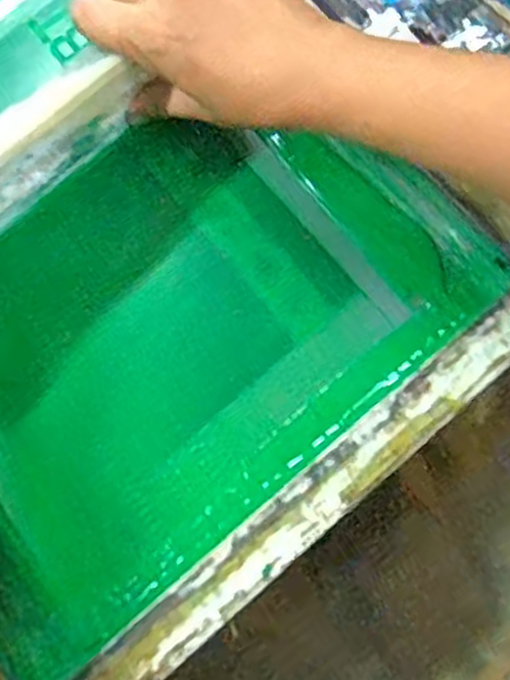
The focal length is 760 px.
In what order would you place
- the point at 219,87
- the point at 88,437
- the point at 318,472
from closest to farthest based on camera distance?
1. the point at 219,87
2. the point at 318,472
3. the point at 88,437

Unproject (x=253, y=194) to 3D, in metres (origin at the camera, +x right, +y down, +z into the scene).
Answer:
(-0.001, -0.094, 0.487)

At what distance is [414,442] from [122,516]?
174 mm

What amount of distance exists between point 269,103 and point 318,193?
0.369ft

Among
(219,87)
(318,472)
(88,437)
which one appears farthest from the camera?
(88,437)

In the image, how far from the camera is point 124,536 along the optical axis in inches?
18.26

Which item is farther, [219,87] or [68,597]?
[68,597]

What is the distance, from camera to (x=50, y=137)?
413mm

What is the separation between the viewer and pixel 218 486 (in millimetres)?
465

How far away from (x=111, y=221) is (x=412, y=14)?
0.253m

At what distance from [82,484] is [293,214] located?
20.8 centimetres

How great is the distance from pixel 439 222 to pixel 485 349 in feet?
0.301

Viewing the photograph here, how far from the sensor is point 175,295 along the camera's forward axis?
49.0 cm

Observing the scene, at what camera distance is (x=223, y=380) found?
481 millimetres

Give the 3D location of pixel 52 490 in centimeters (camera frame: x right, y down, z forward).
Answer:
(-11.9, 8.6, 46.9)

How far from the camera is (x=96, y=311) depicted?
19.33 inches

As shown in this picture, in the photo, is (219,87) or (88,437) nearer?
(219,87)

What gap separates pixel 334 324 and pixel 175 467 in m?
0.128

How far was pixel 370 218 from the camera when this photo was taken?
0.483 m

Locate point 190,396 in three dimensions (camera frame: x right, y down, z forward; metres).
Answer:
(-0.039, 0.033, 0.481)

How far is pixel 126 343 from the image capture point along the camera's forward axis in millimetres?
488

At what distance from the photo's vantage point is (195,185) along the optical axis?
489 mm
